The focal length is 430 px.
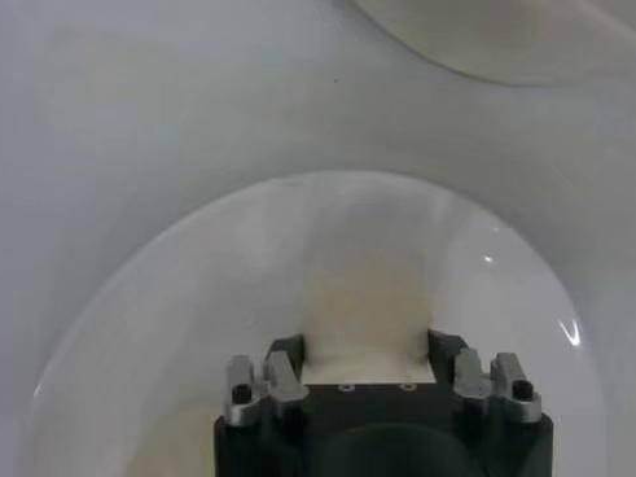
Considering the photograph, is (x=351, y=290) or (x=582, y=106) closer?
(x=351, y=290)

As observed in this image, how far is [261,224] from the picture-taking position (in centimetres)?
21.4

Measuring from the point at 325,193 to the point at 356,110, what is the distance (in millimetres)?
64

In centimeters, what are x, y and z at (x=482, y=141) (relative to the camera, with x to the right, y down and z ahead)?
(10.4, -6.1, 26.4)

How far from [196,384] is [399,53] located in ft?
0.72

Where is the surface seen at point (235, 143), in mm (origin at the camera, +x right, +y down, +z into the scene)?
(-44, -51, 236)

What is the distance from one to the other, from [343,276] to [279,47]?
133 millimetres

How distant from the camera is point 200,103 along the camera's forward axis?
0.23 m

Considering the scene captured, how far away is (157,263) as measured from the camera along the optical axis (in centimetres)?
20.3

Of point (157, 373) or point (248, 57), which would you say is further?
point (248, 57)

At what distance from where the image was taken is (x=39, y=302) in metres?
0.22

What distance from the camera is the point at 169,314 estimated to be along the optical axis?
21.4 cm

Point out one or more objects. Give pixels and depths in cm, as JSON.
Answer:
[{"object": "bun", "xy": [364, 311], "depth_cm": 23.7}]

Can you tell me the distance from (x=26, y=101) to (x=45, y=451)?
0.17 metres

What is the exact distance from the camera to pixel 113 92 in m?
0.23

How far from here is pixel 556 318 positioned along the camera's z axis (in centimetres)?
24.0

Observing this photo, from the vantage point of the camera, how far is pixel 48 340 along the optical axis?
0.710ft
